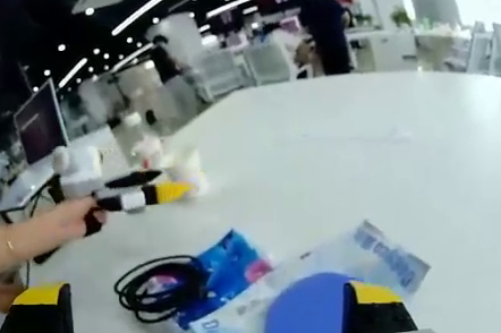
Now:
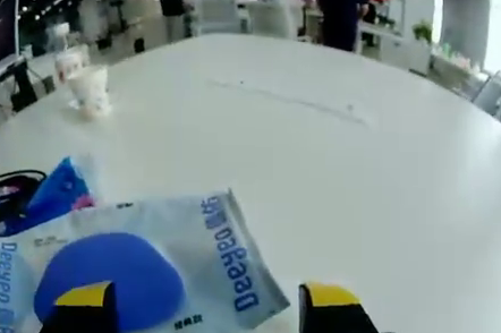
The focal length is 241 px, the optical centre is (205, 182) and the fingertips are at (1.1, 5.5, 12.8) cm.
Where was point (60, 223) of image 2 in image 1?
[258, 287]
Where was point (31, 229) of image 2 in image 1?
[229, 302]
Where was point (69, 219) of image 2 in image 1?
[264, 281]
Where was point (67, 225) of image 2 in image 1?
[264, 286]
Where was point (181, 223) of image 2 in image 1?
[348, 253]
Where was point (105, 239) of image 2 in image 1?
[305, 283]
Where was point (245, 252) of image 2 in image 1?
[397, 251]
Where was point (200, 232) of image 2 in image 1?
[362, 254]
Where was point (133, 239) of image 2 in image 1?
[326, 274]
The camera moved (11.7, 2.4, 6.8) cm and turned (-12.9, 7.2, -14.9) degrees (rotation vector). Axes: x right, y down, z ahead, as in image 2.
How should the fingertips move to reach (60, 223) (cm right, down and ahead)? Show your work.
Same point in image 1: (258, 287)
Lens distortion: too large to triangulate
Depth ≈ 16.7 cm
Right of the camera ≈ -11.7 cm
Down from the camera ≈ 3.3 cm
From the fingertips = (right, down, depth) - fingertips = (-11.7, 3.3, 16.7) - (1.1, 5.5, 12.8) = (-12.8, -2.2, 3.9) cm
Between the fingers? no
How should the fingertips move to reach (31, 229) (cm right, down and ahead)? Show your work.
Same point in image 1: (229, 302)
Lens distortion: too large to triangulate
Depth ≈ 16.0 cm
Right of the camera ≈ -14.5 cm
Down from the camera ≈ 3.9 cm
From the fingertips = (right, down, depth) - fingertips = (-14.5, 3.9, 16.0) - (1.1, 5.5, 12.8) = (-15.6, -1.6, 3.2) cm
Between the fingers? no
